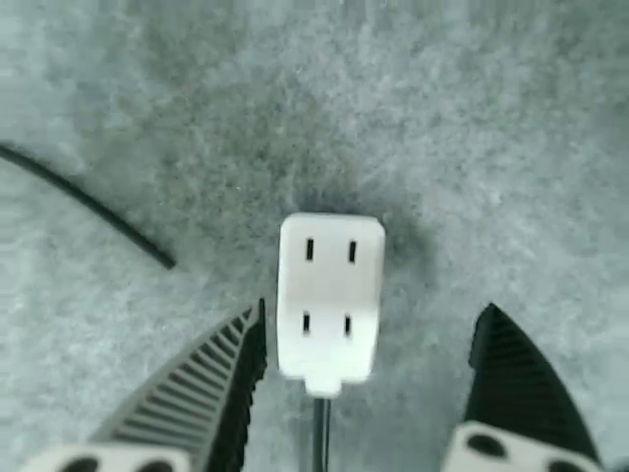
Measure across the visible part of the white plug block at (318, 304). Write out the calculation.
Real span ≈ 3.0 cm
Opposite edges: (277, 302), (379, 309)
Apparent span = sqrt((379 - 277)^2 + (309 - 302)^2) = 102 px
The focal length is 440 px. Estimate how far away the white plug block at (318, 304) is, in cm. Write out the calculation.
Depth = focal length * real span / apparent span = 440 * 3.0 / 102 = 12.9 cm
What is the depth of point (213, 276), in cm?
15.3
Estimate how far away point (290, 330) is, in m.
0.131
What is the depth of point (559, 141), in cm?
12.8
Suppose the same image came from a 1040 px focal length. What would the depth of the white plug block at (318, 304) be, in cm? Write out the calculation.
Depth = focal length * real span / apparent span = 1040 * 3.0 / 102 = 30.6 cm
